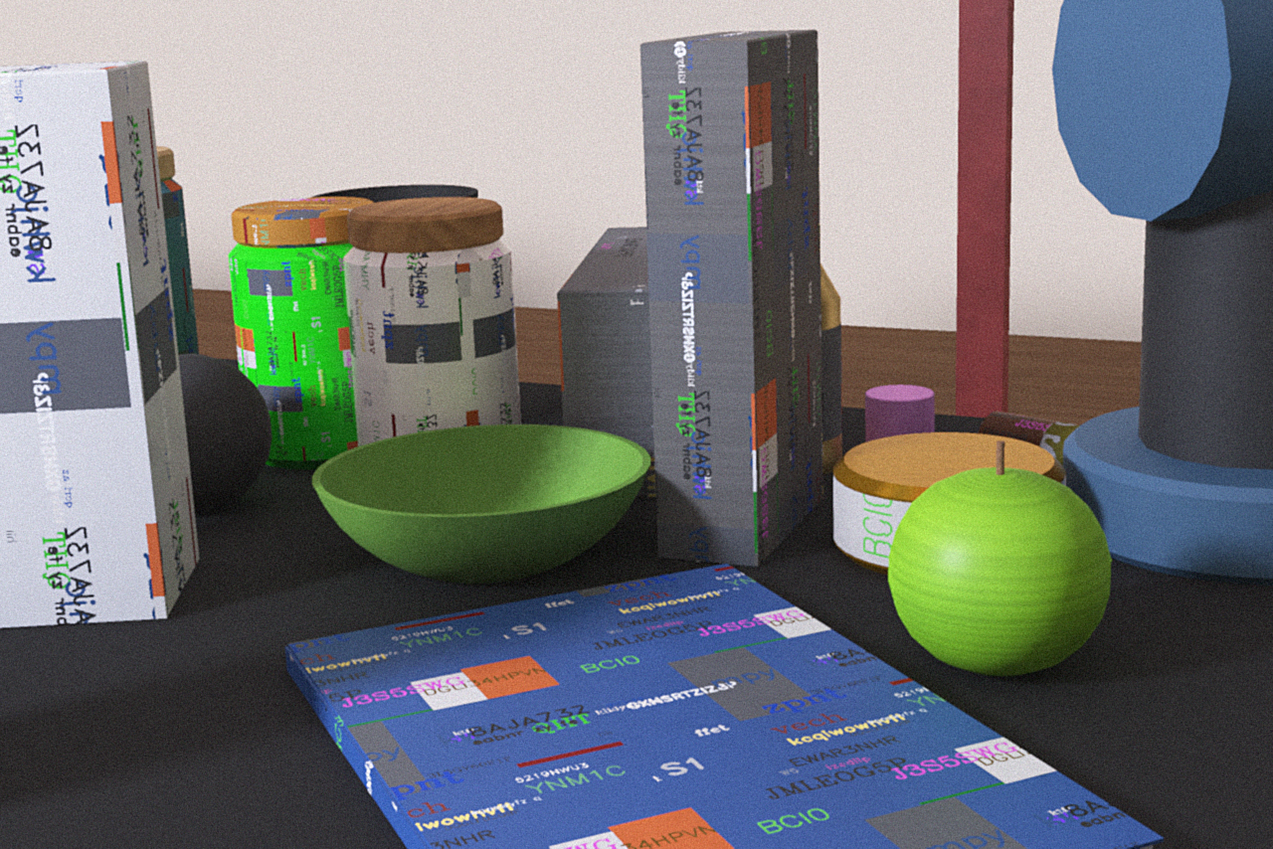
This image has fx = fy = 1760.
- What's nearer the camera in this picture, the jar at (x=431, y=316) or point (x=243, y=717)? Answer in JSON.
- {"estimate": "point (x=243, y=717)"}
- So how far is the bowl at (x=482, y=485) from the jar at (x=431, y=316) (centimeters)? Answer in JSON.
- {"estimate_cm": 7.2}
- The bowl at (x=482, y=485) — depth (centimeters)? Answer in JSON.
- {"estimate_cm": 71.4}
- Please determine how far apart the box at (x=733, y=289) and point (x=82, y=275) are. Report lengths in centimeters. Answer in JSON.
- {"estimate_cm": 22.3}
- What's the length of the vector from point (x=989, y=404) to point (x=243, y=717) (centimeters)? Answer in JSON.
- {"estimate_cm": 207.4}
